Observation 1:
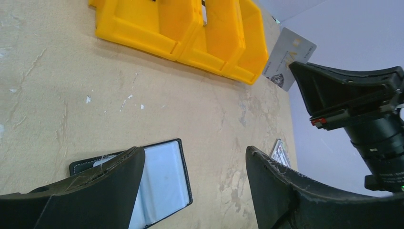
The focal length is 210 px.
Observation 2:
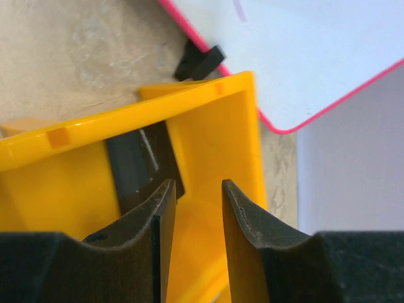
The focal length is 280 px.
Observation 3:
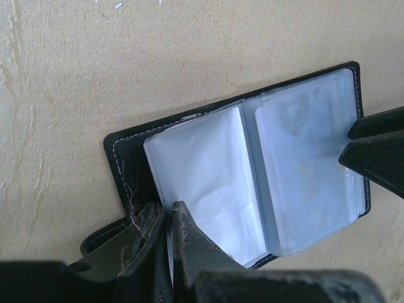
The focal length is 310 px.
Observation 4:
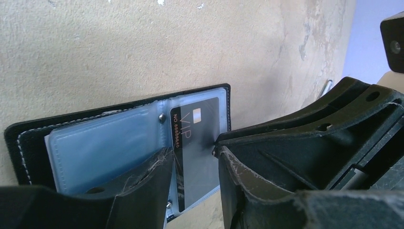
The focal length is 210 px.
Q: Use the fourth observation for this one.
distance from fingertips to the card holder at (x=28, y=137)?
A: 0.093 metres
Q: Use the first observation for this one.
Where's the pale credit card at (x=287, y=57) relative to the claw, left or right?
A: right
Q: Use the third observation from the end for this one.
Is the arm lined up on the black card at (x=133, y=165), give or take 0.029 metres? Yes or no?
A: no
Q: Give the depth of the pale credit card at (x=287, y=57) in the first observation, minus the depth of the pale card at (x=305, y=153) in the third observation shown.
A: 0.128 metres
